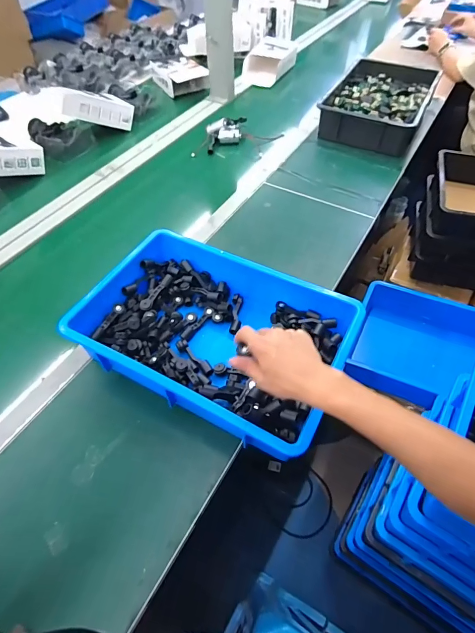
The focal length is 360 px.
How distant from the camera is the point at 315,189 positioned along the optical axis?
0.914 metres

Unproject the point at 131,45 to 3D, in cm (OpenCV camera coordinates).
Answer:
(-44.2, -113.0, 151.1)

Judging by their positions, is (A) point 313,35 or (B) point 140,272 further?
(A) point 313,35

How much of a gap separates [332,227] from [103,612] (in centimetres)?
80.6

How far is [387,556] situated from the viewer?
0.668 meters

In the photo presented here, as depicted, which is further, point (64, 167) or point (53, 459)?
point (64, 167)

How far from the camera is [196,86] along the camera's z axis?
1.330 metres

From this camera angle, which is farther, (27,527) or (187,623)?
(187,623)

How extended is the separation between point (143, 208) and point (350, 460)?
1003mm

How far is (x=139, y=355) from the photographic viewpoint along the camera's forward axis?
60.2cm

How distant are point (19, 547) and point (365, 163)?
1.089 metres

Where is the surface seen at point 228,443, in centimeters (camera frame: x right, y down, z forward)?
(-1.4, 18.7, 52.6)

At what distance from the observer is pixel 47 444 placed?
1.738 ft

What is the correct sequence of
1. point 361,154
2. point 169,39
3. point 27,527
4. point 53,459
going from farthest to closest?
1. point 169,39
2. point 361,154
3. point 53,459
4. point 27,527

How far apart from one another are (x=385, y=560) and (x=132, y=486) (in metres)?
0.548

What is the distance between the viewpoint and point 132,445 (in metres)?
0.531

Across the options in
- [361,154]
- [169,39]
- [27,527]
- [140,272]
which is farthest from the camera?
[169,39]

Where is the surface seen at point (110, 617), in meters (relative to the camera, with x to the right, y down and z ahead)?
(-0.143, 0.342, 0.406)

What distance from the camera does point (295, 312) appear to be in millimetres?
626

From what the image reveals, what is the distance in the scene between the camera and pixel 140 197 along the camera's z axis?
936 mm

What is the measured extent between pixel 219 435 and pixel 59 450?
234 millimetres

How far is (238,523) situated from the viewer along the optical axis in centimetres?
108.9

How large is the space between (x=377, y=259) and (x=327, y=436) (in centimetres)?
69.1
